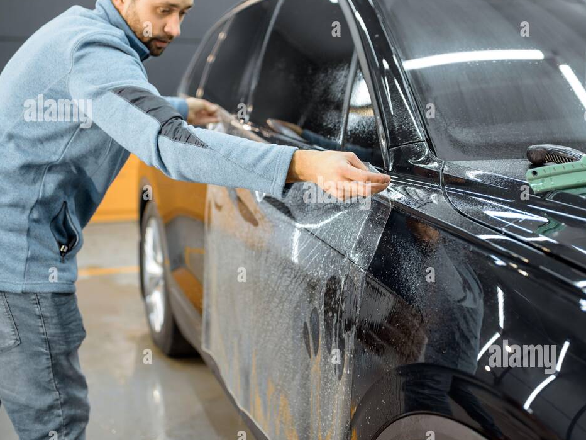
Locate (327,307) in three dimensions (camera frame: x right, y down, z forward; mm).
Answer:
(72, 179, 1553)

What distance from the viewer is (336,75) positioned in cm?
189

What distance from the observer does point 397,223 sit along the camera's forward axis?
55.1 inches

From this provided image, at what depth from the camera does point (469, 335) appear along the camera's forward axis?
3.67ft

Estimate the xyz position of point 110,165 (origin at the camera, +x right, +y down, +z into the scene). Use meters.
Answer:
(-0.42, -0.13, 1.79)

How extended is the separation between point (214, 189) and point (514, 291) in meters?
1.40

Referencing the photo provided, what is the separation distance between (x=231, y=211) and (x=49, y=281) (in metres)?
0.61

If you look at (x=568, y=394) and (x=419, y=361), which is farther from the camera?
(x=419, y=361)

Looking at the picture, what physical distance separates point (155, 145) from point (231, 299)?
33.1 inches

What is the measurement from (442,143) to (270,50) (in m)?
1.03

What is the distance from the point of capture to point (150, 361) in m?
3.47

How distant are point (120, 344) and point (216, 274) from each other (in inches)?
63.6

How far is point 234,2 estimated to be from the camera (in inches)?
315

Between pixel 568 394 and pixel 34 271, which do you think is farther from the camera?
pixel 34 271

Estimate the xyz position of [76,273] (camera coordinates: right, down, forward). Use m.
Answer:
(-0.50, 0.12, 1.79)

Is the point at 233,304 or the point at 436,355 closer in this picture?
the point at 436,355

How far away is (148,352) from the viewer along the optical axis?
354 centimetres

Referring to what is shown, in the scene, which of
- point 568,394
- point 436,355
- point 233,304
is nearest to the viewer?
point 568,394

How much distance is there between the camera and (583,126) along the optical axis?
1612 mm

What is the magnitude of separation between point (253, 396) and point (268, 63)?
1031 mm

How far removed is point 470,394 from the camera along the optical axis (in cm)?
109

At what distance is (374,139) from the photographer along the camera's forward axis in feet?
5.39

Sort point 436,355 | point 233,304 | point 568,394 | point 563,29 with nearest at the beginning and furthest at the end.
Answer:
point 568,394
point 436,355
point 563,29
point 233,304
